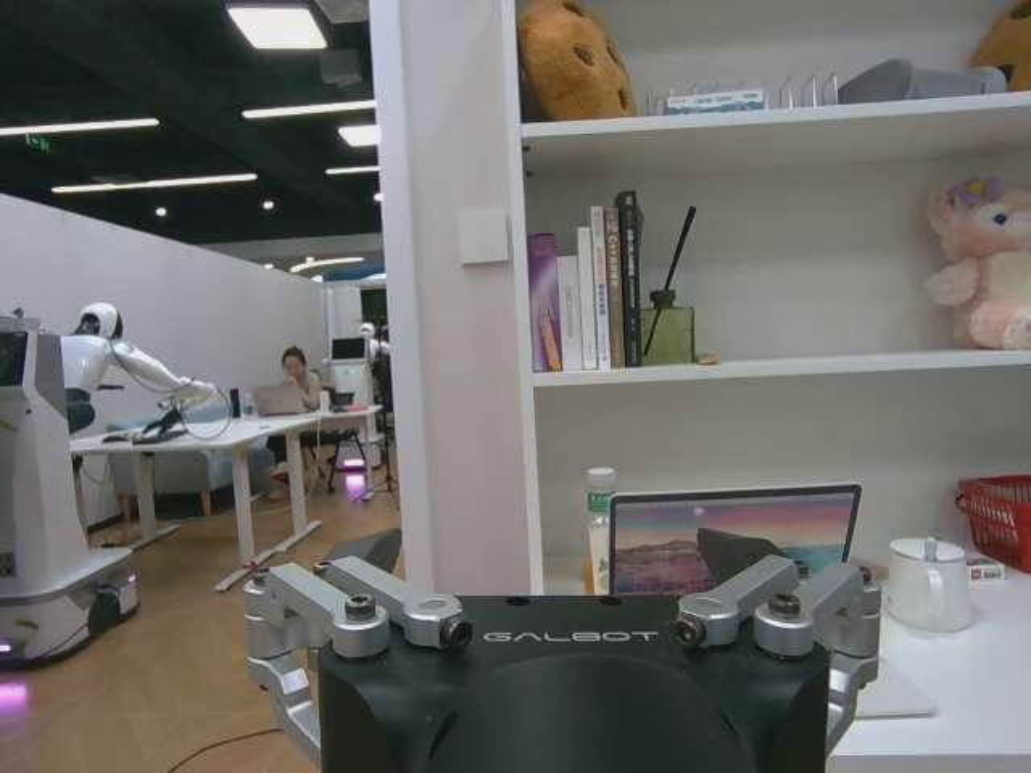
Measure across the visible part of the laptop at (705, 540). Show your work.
Physical size ~ 29.3 cm
Endpoints: (610, 545), (850, 534)
Apparent size = sqrt((850 - 610)**2 + (545 - 534)**2) = 240 px
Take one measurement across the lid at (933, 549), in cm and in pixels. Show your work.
Physical size ~ 8.5 cm
Endpoints: (893, 549), (962, 549)
Apparent size = 962 - 893 = 69 px
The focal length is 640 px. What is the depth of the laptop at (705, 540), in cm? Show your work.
Distance from the camera = focal length * physical size / apparent size = 640 * 29.3 / 240 = 78.1 cm
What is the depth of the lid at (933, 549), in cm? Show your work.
Distance from the camera = focal length * physical size / apparent size = 640 * 8.5 / 69 = 78.8 cm
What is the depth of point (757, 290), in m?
1.109
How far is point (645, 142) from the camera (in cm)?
91.6
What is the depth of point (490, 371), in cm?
115.3
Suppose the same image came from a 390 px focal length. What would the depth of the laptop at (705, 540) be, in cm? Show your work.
Distance from the camera = focal length * physical size / apparent size = 390 * 29.3 / 240 = 47.6 cm
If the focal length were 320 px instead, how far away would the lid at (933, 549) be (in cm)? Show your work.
Distance from the camera = focal length * physical size / apparent size = 320 * 8.5 / 69 = 39.4 cm
